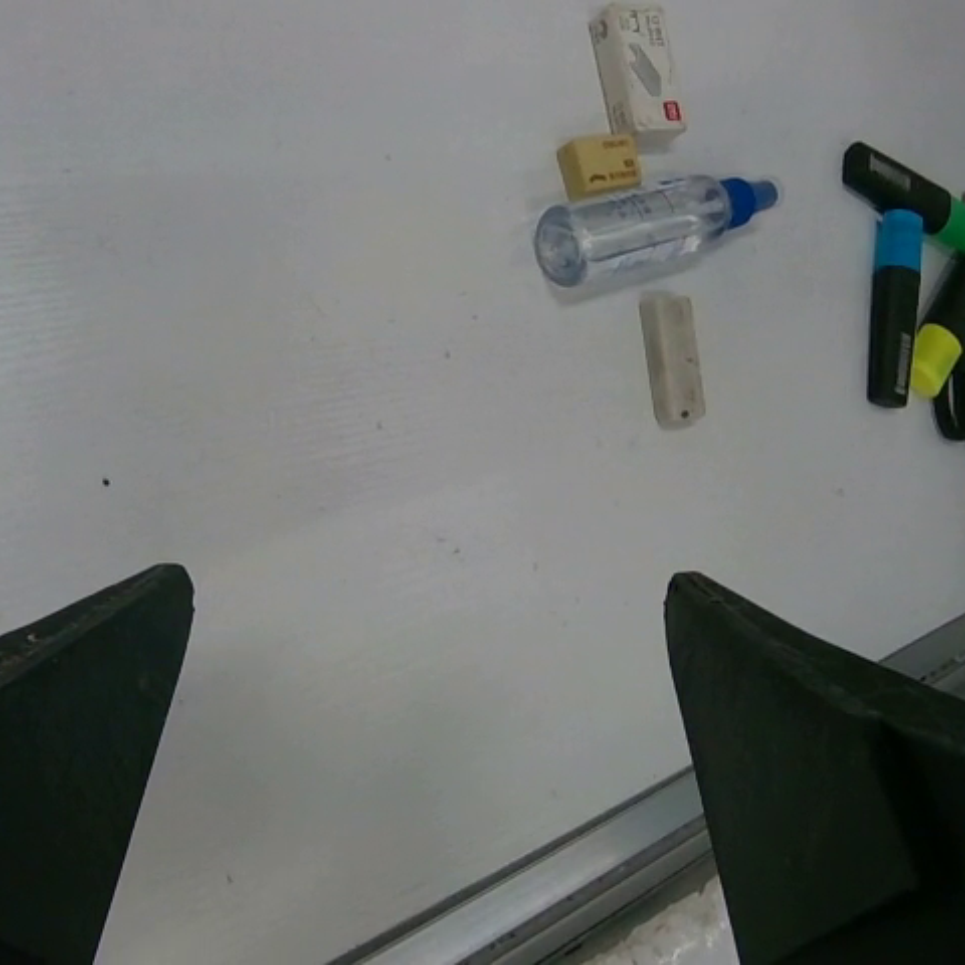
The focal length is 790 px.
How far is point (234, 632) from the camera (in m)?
0.252
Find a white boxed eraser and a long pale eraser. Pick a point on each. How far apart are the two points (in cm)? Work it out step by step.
White boxed eraser: pixel (638, 43), depth ≈ 32.9 cm
Long pale eraser: pixel (674, 358), depth ≈ 33.6 cm
Offset across the image ≈ 13.4 cm
Depth offset = 33.6 − 32.9 = 0.7 cm
Straight-line distance = √(offset across the image² + depth offset²) = √(13.4² + 0.7²) = 13.4 cm
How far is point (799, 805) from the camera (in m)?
0.094
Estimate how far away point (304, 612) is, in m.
0.264
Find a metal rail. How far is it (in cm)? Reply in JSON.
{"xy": [646, 831], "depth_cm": 33.3}
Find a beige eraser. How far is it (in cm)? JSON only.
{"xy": [600, 163], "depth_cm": 32.0}
